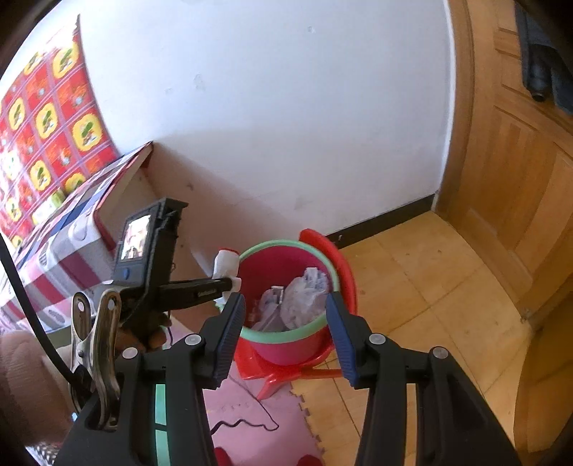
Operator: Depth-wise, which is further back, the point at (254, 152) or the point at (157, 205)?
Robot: point at (254, 152)
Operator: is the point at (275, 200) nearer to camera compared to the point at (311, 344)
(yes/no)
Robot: No
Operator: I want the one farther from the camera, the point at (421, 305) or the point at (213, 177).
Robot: point at (421, 305)
